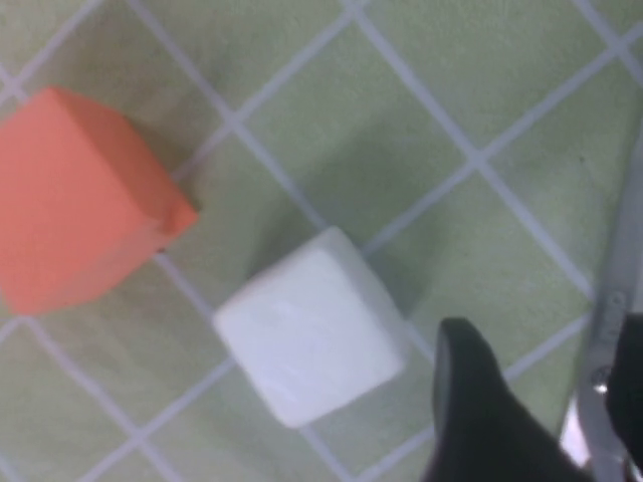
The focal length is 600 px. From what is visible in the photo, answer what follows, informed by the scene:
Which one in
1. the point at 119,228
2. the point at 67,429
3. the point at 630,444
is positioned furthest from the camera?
the point at 67,429

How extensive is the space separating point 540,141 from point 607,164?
0.069 feet

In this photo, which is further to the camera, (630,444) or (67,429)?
(67,429)

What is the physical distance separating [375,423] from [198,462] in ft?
0.195

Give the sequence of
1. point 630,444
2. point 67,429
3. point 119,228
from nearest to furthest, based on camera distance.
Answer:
point 630,444, point 119,228, point 67,429

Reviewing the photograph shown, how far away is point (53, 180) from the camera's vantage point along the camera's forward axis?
0.153 metres

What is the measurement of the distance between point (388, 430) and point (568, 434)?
55 millimetres

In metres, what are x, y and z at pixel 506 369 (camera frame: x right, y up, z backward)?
(0.060, -0.038, -0.188)

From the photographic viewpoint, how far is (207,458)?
0.199m

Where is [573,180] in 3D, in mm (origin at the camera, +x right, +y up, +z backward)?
(78, 20, -183)

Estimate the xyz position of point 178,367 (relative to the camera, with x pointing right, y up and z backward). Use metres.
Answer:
(-0.044, -0.039, -0.198)

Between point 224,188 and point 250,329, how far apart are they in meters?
0.053

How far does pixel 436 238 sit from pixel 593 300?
5.0cm

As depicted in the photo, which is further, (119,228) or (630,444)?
(119,228)

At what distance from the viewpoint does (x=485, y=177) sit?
0.609 feet

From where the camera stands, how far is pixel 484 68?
7.23 inches

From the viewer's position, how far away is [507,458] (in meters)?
0.070

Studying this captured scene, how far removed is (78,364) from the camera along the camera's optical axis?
20.1 centimetres

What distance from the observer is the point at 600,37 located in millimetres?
180

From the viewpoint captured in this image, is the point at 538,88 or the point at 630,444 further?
the point at 538,88

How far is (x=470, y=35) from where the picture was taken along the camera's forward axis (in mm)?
183

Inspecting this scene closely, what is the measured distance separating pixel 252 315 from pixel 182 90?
0.079 metres

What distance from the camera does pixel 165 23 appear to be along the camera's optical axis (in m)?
0.190
